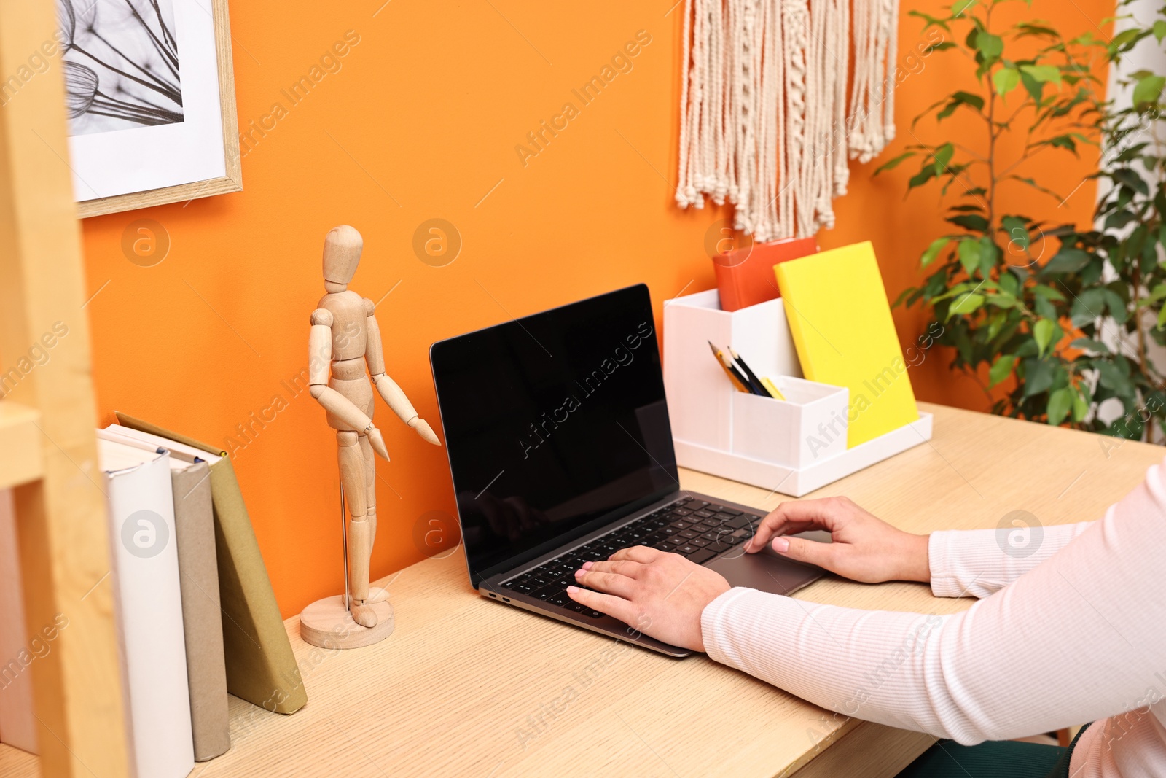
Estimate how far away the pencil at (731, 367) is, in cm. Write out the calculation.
Opposite edges: (709, 341), (748, 393)
True size across the line of sight ≈ 8.7 cm
Size in the image = √((748 - 709)² + (393 - 341)²) = 65 px
Focal length ≈ 1000 px
Depth = focal length · true size / size in the image = 1000 · 8.7 / 65 = 133.8 cm
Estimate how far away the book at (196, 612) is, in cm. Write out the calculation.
Opposite edges: (132, 426), (228, 750)
True size across the line of sight ≈ 26.1 cm
Size in the image = √((228 - 132)² + (750 - 426)²) = 338 px
Depth = focal length · true size / size in the image = 1000 · 26.1 / 338 = 77.2 cm
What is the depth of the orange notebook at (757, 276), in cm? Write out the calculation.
Opposite edges: (716, 279), (817, 249)
True size across the line of sight ≈ 15.4 cm
Size in the image = √((817 - 716)² + (279 - 249)²) = 105 px
Depth = focal length · true size / size in the image = 1000 · 15.4 / 105 = 146.7 cm
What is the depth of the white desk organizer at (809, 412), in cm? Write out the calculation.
Opposite edges: (662, 365), (930, 436)
True size across the line of sight ≈ 38.4 cm
Size in the image = √((930 - 662)² + (436 - 365)²) = 277 px
Depth = focal length · true size / size in the image = 1000 · 38.4 / 277 = 138.6 cm
